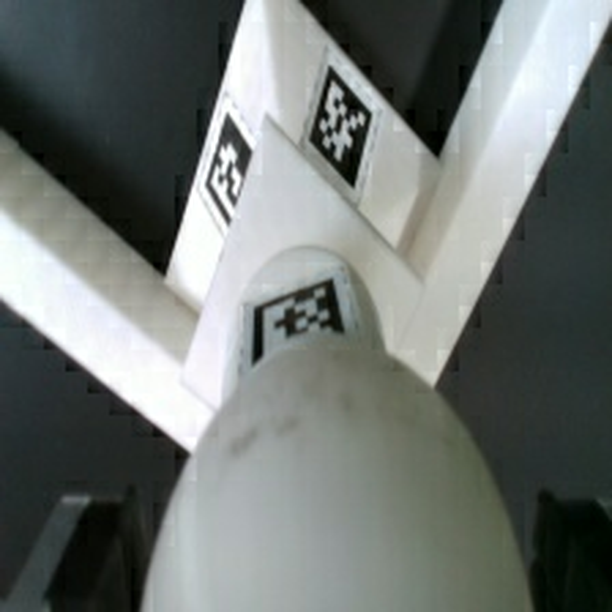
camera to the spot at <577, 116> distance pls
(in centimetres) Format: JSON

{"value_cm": 19}

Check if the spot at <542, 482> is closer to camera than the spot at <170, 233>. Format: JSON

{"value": false}

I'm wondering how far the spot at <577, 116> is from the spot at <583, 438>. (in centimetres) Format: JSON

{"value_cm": 10}

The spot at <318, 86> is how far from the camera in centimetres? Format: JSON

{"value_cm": 16}

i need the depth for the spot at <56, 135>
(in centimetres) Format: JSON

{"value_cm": 18}

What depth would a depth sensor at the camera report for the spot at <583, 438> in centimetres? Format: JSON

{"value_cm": 23}

